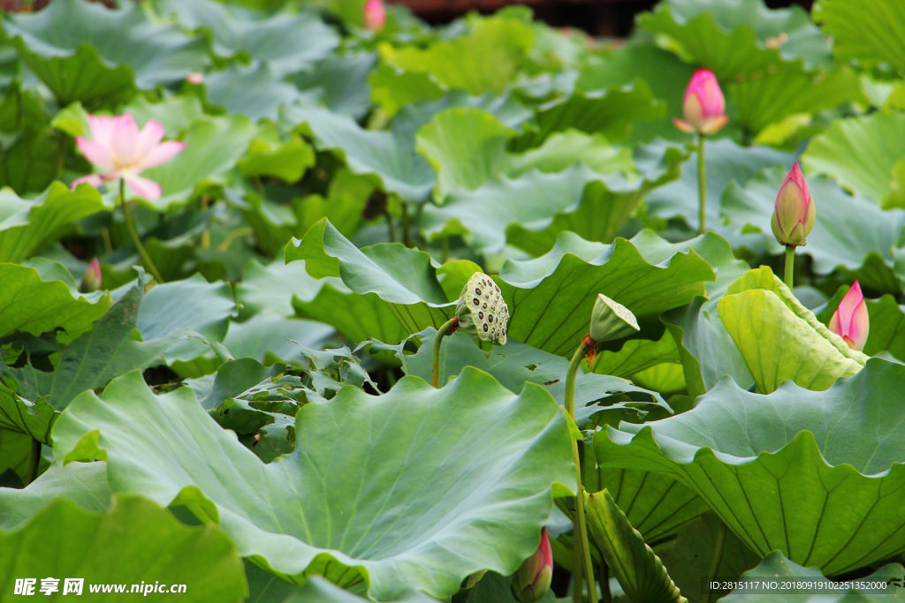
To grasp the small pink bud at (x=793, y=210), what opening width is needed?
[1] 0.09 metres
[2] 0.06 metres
[2] 0.06 metres
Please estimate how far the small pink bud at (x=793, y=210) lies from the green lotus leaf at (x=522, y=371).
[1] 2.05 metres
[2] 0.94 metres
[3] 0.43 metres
[3] 0.43 metres
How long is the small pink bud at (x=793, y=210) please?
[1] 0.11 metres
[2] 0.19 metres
[1] 0.11 metres
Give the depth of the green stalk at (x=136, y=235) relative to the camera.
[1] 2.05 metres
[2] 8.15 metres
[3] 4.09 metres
[1] 2.05 metres
